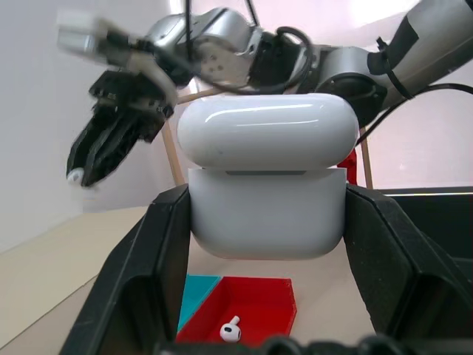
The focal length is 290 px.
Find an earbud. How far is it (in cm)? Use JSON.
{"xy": [230, 332], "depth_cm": 25.8}
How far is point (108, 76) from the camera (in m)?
0.25
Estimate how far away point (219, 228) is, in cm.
8.9
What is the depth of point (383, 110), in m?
0.31
